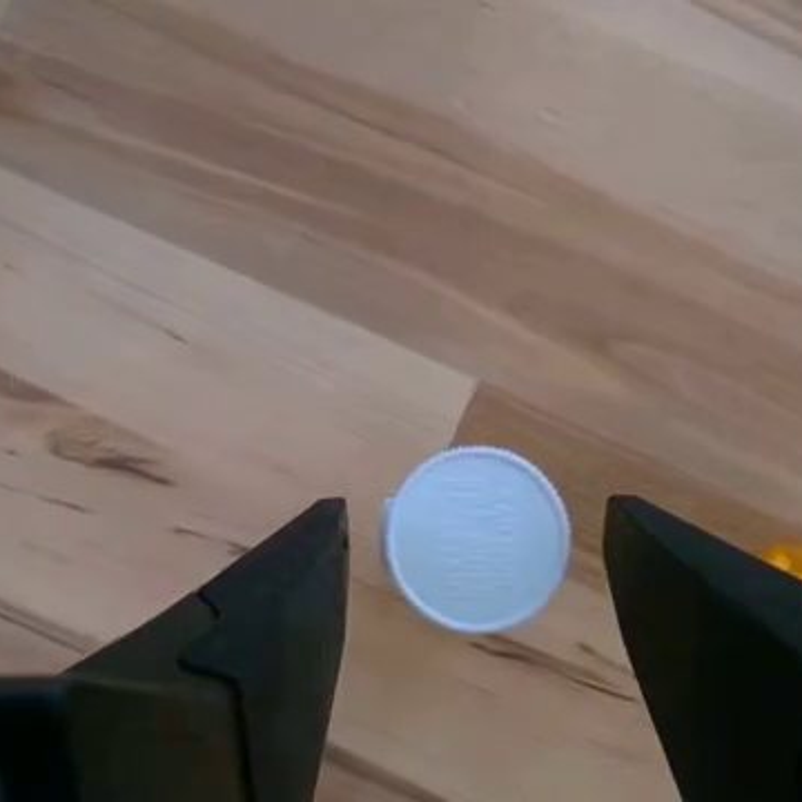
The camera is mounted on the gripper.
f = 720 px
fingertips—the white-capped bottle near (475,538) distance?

~1.0 cm.

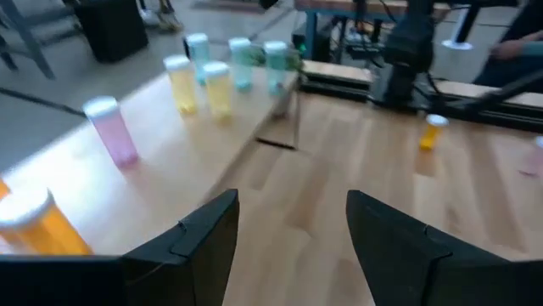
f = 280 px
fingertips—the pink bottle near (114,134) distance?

~20.5 cm.

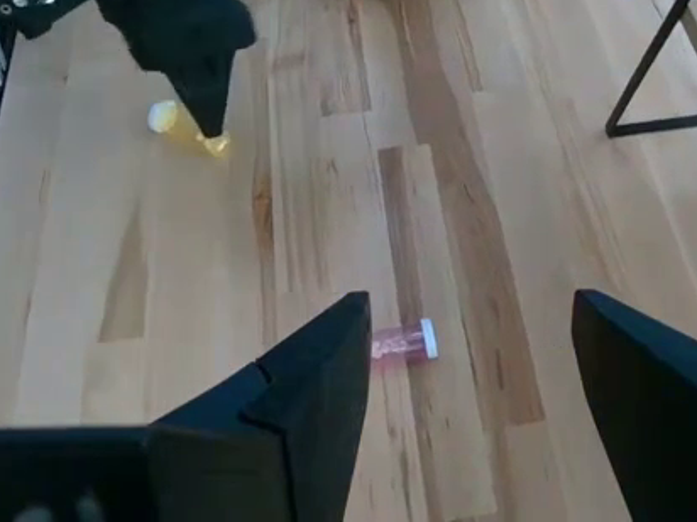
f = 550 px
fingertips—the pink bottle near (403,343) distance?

~28.3 cm.

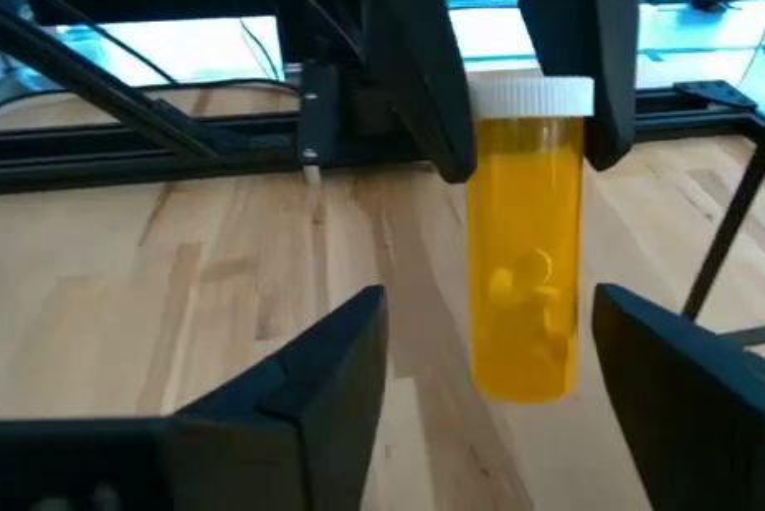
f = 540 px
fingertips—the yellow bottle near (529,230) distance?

~2.0 cm.

